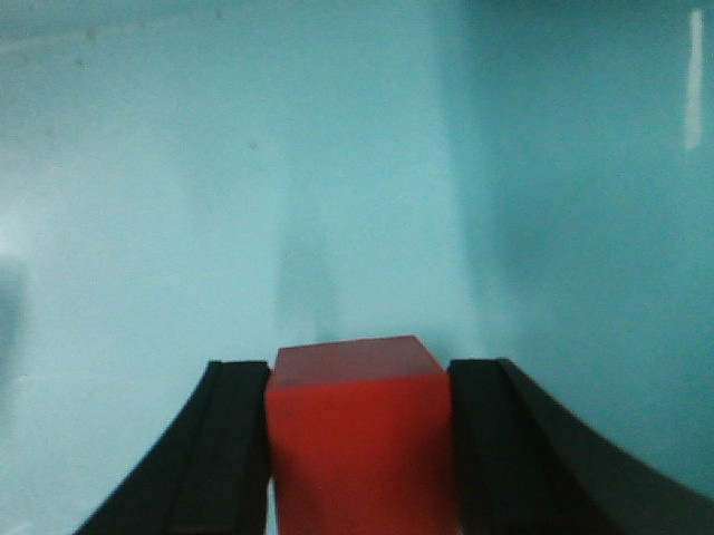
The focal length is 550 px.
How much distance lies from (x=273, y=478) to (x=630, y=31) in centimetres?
16.1

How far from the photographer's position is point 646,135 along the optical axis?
17.1 cm

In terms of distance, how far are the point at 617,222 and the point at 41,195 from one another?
0.171 m

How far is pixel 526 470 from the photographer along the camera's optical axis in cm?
7.9

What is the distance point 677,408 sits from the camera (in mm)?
175

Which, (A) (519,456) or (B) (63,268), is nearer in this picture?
(A) (519,456)

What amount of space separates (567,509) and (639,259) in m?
0.123

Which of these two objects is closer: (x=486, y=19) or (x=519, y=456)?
(x=519, y=456)

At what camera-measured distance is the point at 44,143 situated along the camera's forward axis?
158 millimetres

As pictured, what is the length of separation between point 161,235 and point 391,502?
10.4cm

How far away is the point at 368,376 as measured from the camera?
9.9 cm

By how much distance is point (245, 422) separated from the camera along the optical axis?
9.0 cm

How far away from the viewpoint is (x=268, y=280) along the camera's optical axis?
166 mm

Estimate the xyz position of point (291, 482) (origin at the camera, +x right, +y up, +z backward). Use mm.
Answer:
(-11, -41, -98)

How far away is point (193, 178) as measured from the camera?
0.533 feet

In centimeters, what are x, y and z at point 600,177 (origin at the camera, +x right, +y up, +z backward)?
(7.5, 2.2, -17.1)

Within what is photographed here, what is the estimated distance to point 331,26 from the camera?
16.3 centimetres

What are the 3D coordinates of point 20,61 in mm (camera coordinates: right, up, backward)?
(-94, 53, -156)

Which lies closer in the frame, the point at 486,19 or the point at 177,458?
the point at 177,458

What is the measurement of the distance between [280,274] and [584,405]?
0.336 ft

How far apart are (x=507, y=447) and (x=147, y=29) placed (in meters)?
0.145
